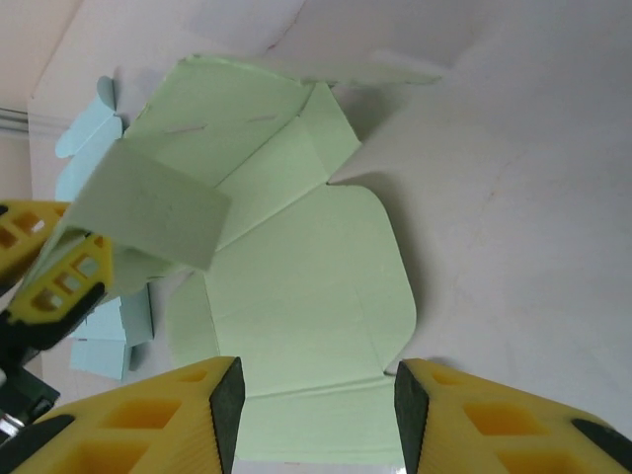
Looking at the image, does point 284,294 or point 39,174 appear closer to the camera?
point 284,294

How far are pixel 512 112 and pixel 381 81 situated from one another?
0.064 m

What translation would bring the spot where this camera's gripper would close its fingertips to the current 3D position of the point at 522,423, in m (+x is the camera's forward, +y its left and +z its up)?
(-0.029, -0.034, 0.002)

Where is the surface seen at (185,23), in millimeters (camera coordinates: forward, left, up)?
(310, 104, 172)

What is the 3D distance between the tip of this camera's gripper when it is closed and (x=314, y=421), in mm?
143

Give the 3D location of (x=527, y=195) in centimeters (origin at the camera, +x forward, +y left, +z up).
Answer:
(14.2, -7.9, 1.5)

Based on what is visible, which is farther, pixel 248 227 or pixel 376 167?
pixel 248 227

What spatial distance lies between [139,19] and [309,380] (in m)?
0.364

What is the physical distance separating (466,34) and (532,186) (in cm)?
6.8

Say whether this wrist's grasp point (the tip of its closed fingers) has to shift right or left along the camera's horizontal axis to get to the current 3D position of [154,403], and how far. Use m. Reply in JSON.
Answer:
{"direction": "left", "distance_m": 0.031}

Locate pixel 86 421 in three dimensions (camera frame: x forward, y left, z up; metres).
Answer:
(0.062, 0.037, -0.030)

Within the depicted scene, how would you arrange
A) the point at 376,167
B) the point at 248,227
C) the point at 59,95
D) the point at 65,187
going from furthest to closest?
the point at 59,95, the point at 65,187, the point at 248,227, the point at 376,167

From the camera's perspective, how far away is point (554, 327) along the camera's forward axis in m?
0.136

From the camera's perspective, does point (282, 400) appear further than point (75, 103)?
No

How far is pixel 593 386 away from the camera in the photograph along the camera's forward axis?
12.9 centimetres

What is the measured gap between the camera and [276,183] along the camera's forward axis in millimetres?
238

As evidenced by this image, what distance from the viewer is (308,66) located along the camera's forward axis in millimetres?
216

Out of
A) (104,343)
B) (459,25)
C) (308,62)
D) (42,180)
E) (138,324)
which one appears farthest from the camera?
(42,180)

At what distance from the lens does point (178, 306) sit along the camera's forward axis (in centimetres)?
32.5

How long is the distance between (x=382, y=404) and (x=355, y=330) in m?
0.037

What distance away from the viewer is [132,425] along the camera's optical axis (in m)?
0.070

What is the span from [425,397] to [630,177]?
105 mm

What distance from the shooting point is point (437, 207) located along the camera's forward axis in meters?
0.166

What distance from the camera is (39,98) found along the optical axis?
637 millimetres

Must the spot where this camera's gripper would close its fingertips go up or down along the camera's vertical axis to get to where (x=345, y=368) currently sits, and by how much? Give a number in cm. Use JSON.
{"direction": "down", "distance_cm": 3.5}

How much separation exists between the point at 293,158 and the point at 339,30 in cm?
7.1

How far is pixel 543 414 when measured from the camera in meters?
0.064
